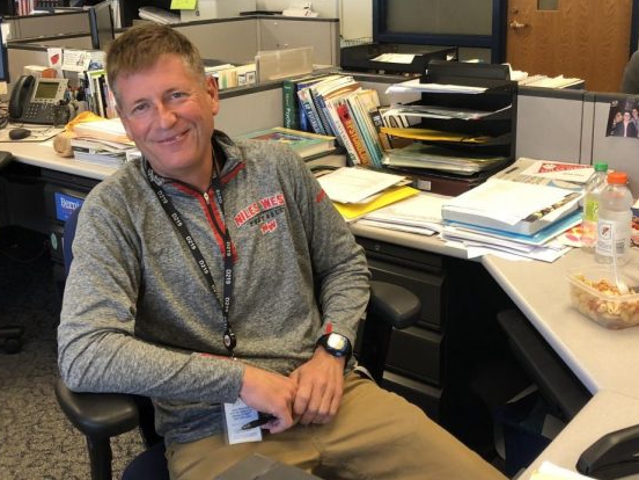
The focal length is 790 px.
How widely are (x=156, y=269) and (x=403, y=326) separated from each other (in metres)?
0.50

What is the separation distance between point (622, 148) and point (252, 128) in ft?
3.94

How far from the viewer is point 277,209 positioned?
5.16 feet

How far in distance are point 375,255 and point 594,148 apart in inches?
29.3

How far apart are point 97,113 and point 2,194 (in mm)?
898

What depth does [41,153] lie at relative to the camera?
2.88 meters

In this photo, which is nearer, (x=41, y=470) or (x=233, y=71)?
(x=41, y=470)

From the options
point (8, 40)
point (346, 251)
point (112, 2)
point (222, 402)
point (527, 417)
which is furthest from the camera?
point (112, 2)

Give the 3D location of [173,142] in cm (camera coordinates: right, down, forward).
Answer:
(-28, -19, 149)

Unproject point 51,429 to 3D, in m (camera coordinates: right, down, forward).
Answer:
(-0.83, 0.58, 2.51)

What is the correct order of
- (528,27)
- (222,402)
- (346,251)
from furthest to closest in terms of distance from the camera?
(528,27) → (346,251) → (222,402)

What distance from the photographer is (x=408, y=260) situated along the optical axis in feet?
6.58

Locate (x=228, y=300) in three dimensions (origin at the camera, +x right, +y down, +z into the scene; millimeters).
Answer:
(-172, 114, 1513)

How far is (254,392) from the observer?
136cm

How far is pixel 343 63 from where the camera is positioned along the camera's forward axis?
11.8ft

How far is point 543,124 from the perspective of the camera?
2.34 meters

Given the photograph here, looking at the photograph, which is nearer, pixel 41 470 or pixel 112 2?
pixel 41 470

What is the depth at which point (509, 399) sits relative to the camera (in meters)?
2.14

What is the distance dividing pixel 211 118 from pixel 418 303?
1.86ft

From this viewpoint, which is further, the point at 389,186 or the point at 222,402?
the point at 389,186

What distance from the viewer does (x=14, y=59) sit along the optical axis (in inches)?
147

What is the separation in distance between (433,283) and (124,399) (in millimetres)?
916

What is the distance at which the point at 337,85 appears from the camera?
8.82 ft
